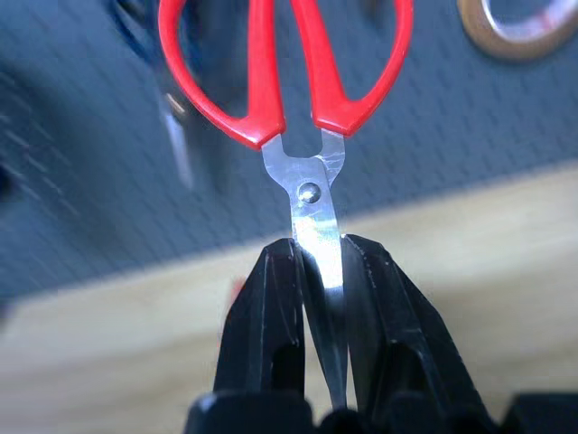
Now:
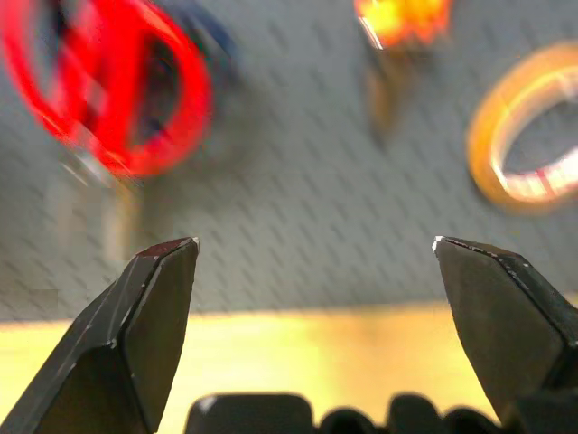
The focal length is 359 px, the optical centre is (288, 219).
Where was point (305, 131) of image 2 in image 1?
hidden
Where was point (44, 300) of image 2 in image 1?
[135, 249]
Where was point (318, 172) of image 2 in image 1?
hidden
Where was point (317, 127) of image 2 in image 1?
hidden
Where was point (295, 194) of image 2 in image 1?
hidden
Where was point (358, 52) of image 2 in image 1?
out of view
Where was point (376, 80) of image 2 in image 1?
out of view
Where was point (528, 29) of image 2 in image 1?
out of view
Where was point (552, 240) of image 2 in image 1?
[569, 83]
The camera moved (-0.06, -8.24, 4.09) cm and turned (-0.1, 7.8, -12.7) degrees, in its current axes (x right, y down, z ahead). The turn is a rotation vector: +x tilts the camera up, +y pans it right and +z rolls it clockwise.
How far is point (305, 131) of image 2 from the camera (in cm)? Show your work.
Same point in image 1: hidden, so can't triangulate
Depth by eye ≈ 22.0 cm
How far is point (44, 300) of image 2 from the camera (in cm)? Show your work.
Same point in image 1: (135, 249)
Lens distortion: small
Without the rotation = (135, 249) rotated by (0.1, -7.8, 12.7) degrees = (71, 208)
Parallax in y = 208 - 300 = -92 px
Pixels from centre = 208 - 219 = -11 px
Depth = (focal length · move down - pixels from centre · move ahead) / parallax = (359 · (-8.24) - (-11) · 4.09) / (-92) = (-2958.16 - (-44.99)) / (-92) = -2913.17 / (-92) = 31.7 cm
